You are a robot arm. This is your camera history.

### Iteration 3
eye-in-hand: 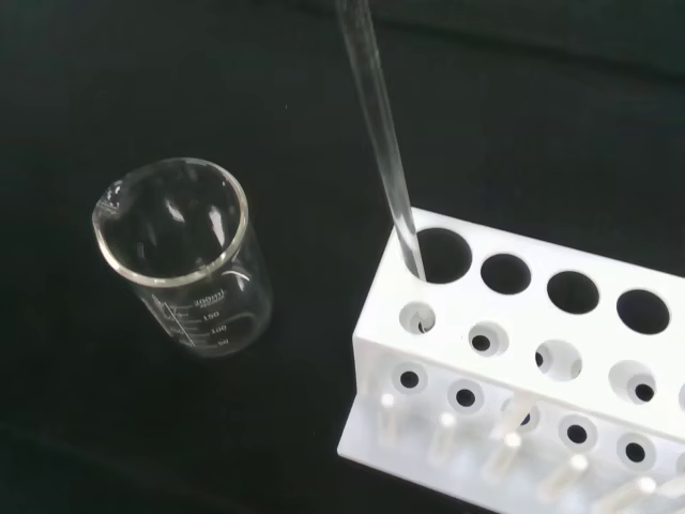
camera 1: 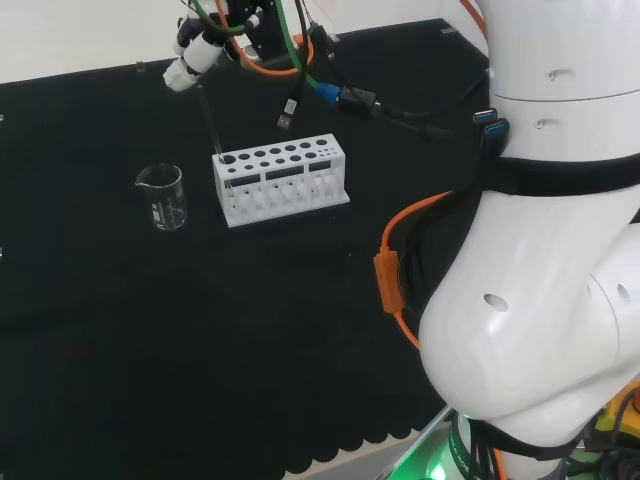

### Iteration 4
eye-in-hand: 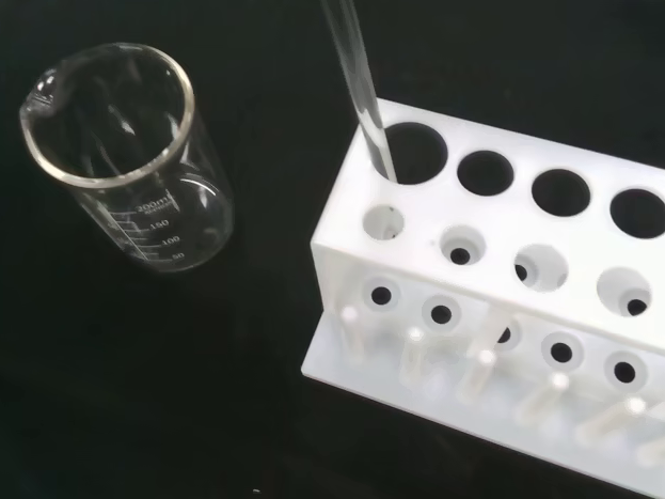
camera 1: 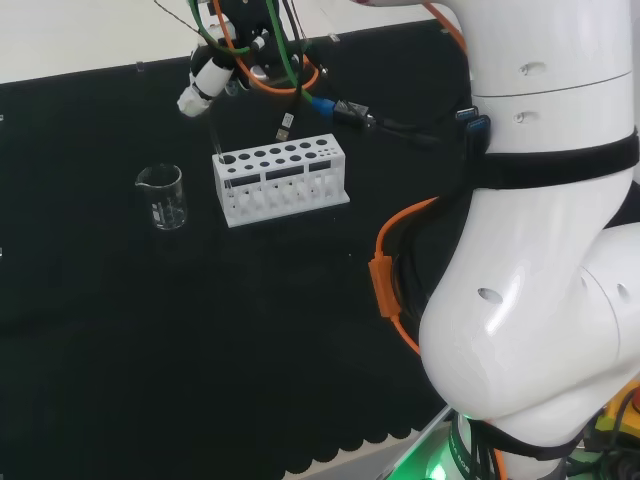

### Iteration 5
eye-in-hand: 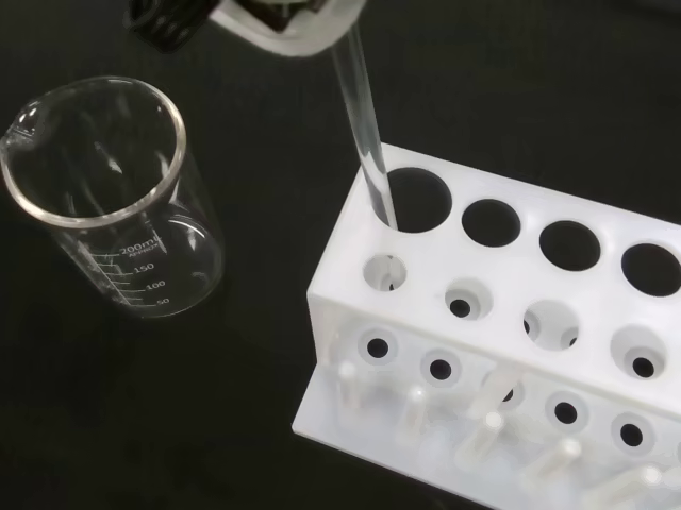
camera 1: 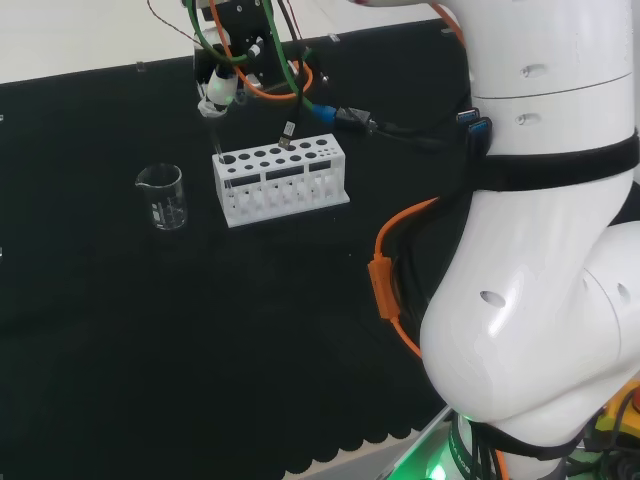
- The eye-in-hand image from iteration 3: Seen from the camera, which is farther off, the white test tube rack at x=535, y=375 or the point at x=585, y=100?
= point at x=585, y=100
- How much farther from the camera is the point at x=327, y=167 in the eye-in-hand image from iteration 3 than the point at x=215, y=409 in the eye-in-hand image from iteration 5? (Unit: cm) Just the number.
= 13.0
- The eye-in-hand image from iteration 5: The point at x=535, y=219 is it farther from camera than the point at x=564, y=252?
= no
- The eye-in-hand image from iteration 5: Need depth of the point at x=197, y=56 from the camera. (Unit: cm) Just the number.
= 39.3
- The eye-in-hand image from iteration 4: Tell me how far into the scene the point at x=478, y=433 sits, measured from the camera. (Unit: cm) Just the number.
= 29.2
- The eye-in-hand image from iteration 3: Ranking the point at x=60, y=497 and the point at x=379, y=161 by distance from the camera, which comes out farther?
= point at x=60, y=497
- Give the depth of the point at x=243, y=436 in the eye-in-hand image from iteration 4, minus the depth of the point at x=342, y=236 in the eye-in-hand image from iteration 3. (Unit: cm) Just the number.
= -9.9
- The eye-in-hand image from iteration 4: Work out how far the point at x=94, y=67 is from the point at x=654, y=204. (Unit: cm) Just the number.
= 23.4
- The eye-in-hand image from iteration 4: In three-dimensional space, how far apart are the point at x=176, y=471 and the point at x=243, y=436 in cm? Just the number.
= 3.3
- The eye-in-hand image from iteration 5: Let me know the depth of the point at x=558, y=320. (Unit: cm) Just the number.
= 23.0
